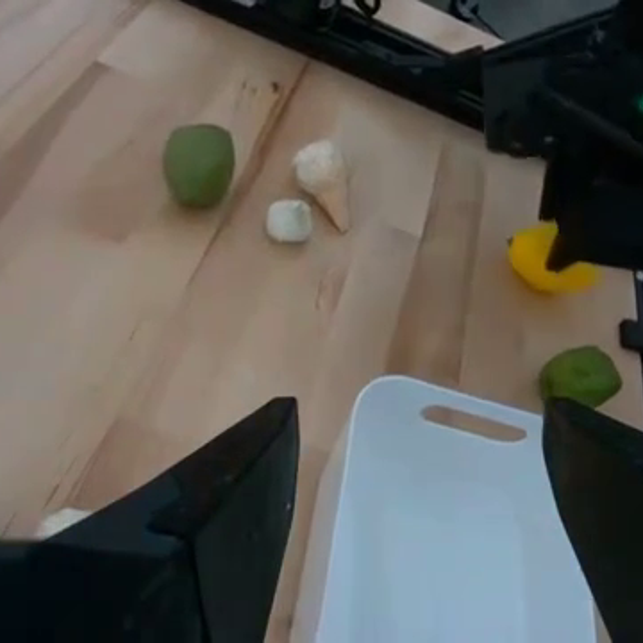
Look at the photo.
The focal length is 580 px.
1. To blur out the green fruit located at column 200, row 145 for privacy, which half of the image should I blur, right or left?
left
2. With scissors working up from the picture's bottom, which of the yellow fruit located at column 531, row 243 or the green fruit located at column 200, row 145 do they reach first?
the yellow fruit
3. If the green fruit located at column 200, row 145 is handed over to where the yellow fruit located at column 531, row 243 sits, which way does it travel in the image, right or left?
right
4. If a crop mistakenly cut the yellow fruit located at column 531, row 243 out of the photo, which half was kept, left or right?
left
